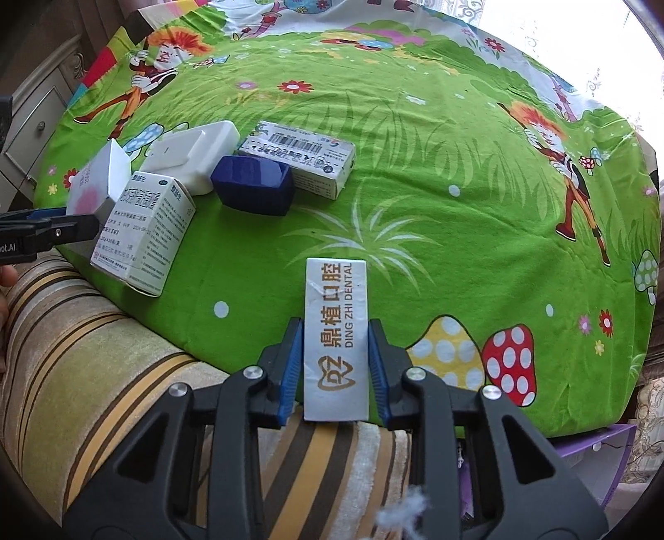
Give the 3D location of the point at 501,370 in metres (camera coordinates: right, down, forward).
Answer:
(0.105, 0.072, 0.126)

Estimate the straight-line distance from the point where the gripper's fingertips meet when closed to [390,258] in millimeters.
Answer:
53

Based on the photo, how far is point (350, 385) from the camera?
3.96 inches

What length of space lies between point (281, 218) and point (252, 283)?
4.6 centimetres

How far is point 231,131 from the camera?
0.16 metres

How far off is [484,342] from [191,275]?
0.620 feet

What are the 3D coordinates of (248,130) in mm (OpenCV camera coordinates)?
(-76, -111, 194)

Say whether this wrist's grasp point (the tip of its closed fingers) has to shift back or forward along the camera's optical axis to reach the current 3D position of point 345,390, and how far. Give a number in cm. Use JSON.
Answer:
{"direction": "back", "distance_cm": 3.0}

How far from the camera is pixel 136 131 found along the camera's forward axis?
0.20m

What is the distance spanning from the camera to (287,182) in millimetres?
147

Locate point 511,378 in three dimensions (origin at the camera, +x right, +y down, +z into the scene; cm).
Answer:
(11.4, 7.8, 12.4)

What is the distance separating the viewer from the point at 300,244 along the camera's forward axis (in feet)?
0.51

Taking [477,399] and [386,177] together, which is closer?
[477,399]

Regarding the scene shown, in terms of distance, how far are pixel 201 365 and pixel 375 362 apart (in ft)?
0.33

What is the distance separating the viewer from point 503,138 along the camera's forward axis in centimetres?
21.2

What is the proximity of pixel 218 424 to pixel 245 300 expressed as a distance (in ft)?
0.31

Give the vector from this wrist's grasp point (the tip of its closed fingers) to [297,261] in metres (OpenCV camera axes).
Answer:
(-0.024, -0.035, 0.021)

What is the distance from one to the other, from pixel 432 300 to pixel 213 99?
0.28 meters

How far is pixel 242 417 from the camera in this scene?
55mm

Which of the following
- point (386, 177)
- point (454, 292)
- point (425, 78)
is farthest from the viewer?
point (425, 78)

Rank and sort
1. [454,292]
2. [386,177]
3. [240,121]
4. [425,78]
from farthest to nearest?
[425,78]
[240,121]
[386,177]
[454,292]

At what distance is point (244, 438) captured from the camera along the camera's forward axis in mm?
48

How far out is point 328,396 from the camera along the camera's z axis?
0.10 m

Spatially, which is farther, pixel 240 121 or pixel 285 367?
pixel 240 121

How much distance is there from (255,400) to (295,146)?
0.470ft

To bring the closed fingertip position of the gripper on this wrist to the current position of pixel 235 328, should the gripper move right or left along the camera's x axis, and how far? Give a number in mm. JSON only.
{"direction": "left", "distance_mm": 58}
